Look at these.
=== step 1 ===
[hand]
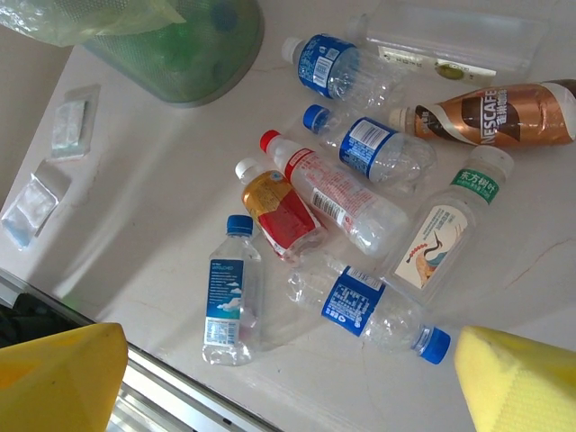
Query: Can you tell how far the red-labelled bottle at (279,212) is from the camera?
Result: 37.1 centimetres
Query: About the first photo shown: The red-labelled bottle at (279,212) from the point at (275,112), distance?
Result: 16.7 centimetres
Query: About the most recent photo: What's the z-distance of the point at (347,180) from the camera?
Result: 35.9 centimetres
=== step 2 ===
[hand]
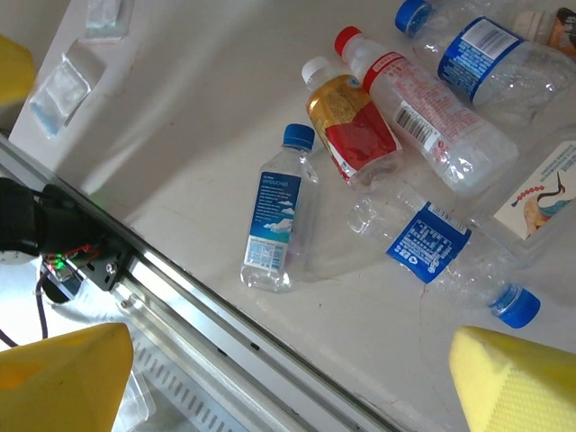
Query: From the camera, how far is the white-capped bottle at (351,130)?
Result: 30.4 centimetres
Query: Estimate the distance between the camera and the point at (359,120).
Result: 30.5 centimetres
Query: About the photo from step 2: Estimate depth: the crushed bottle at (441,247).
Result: 26.6 centimetres
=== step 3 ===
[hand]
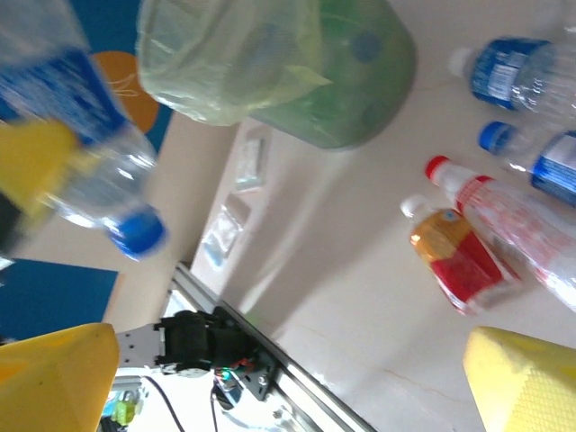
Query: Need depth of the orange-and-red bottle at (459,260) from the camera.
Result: 32.0 centimetres
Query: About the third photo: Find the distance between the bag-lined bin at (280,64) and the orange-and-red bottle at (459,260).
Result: 24.9 centimetres
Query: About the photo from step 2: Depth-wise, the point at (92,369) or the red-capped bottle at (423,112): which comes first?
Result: The point at (92,369)
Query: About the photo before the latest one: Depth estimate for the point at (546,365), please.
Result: 7.0 centimetres
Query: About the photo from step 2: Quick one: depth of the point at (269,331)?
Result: 37.0 centimetres
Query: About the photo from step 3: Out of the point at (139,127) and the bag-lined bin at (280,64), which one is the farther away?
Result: The point at (139,127)
